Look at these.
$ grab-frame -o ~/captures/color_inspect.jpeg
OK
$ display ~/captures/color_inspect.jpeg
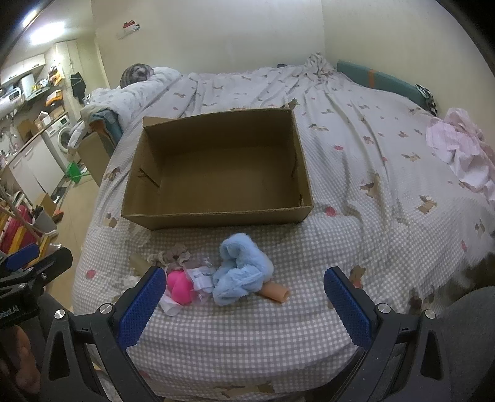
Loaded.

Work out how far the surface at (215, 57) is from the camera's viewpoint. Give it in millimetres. 1232
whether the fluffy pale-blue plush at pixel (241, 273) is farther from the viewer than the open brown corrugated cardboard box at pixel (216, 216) no
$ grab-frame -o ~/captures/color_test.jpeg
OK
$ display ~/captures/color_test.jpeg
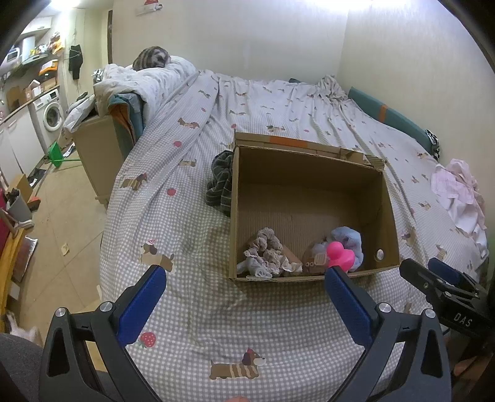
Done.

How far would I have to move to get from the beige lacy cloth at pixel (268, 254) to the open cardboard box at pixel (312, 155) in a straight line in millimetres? 168
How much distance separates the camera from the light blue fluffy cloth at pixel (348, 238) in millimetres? 288
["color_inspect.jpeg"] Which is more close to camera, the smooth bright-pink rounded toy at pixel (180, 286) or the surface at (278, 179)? smooth bright-pink rounded toy at pixel (180, 286)
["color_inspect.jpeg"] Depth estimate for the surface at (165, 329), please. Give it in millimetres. 197
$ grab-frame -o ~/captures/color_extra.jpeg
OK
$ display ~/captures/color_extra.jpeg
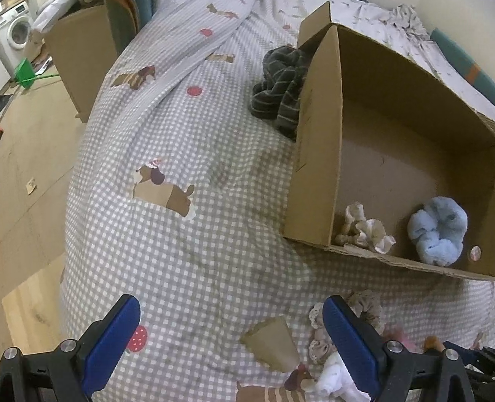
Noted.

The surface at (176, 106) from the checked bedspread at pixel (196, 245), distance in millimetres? 184
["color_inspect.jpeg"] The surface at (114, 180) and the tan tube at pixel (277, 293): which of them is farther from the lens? surface at (114, 180)
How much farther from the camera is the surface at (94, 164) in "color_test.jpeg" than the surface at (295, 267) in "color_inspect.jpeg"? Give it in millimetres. 404
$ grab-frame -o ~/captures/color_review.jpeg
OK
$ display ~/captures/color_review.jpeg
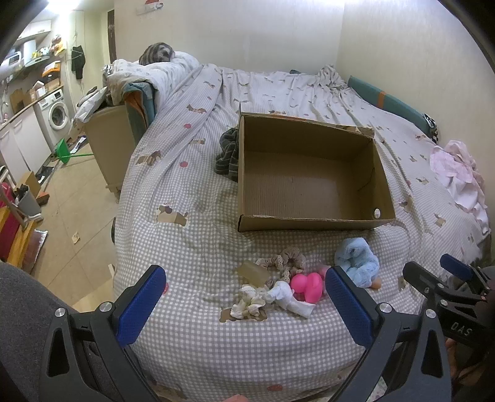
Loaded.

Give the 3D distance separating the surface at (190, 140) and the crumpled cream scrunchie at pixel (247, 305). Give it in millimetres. 463
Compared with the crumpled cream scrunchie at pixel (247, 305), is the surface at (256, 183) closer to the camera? no
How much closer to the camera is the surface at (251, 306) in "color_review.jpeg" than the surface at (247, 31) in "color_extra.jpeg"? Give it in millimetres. 219
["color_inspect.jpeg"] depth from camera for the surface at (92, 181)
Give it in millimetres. 1469
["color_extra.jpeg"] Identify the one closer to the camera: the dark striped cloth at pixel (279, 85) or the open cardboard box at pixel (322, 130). open cardboard box
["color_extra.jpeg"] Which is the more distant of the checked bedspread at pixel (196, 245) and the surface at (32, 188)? surface at (32, 188)
